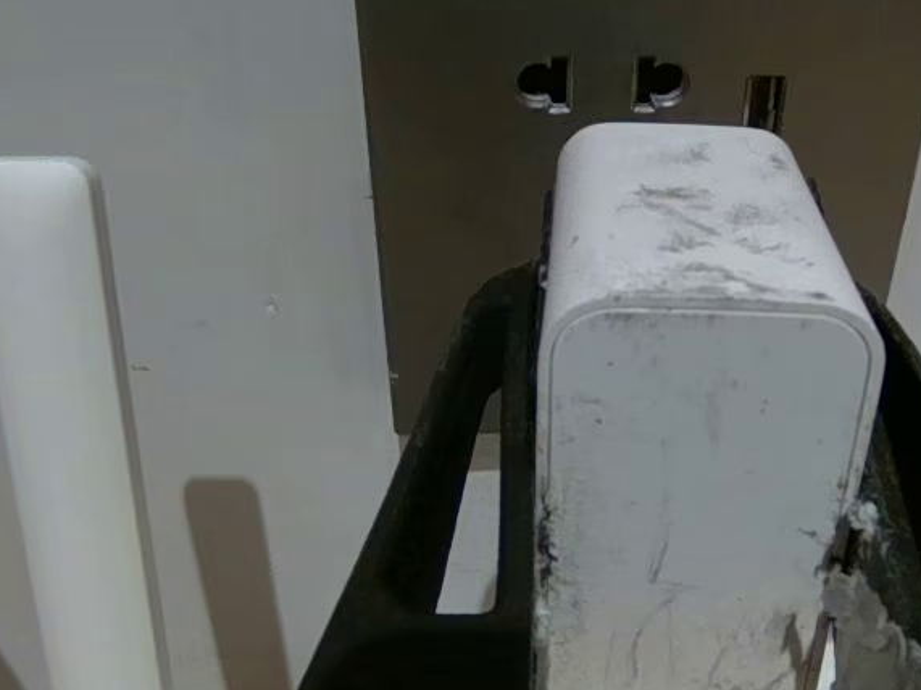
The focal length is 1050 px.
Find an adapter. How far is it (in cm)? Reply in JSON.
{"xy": [700, 460], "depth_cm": 9.2}
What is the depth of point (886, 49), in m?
0.162
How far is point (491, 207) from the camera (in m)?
0.169
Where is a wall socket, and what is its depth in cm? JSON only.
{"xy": [465, 123], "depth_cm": 16.2}
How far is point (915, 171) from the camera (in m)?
0.174
